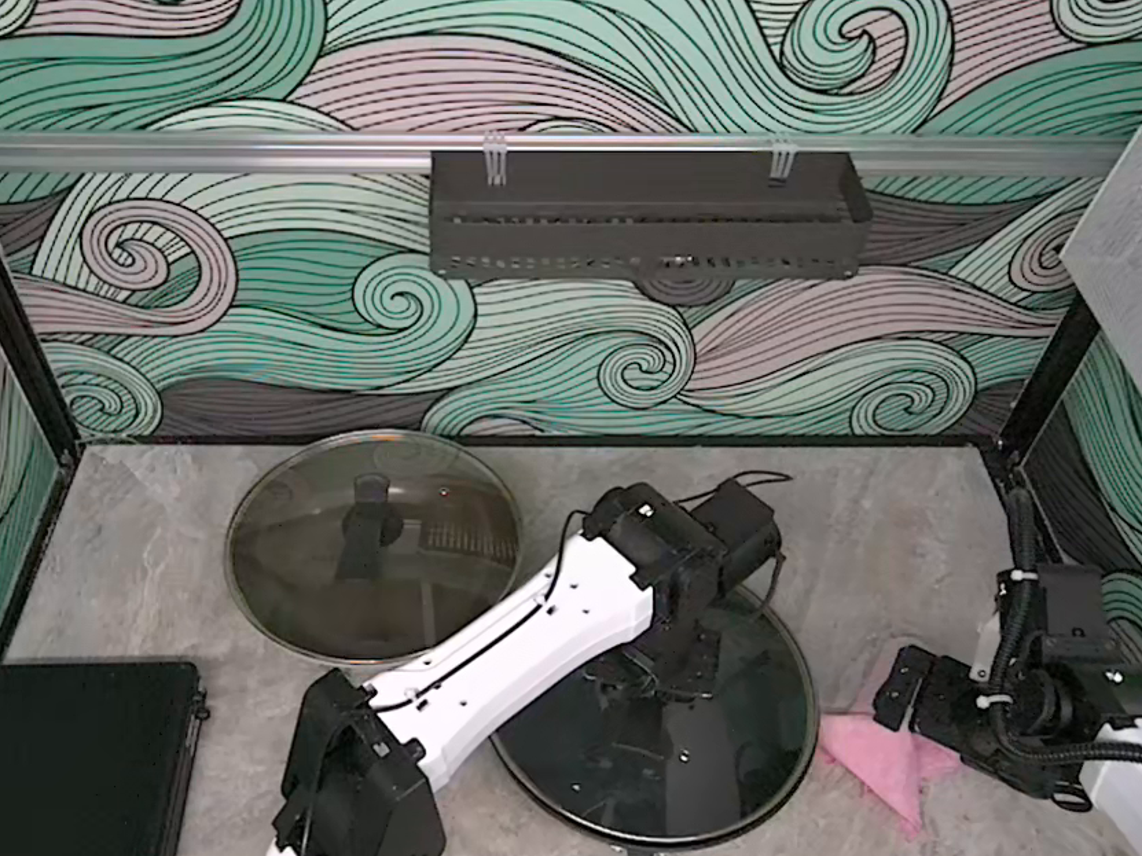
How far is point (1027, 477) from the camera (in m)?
1.266
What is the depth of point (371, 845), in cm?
54.6
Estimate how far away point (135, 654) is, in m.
1.045
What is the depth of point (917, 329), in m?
1.162
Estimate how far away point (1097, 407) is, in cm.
112.7
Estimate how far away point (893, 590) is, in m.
1.100
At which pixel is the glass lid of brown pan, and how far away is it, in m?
(349, 548), 0.914 m
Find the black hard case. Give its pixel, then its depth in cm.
(62, 789), 88.8 cm
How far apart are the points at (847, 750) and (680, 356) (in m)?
0.503
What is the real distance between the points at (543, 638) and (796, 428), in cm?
79.0
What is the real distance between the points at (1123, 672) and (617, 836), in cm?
39.2
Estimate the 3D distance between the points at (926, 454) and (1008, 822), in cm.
48.7
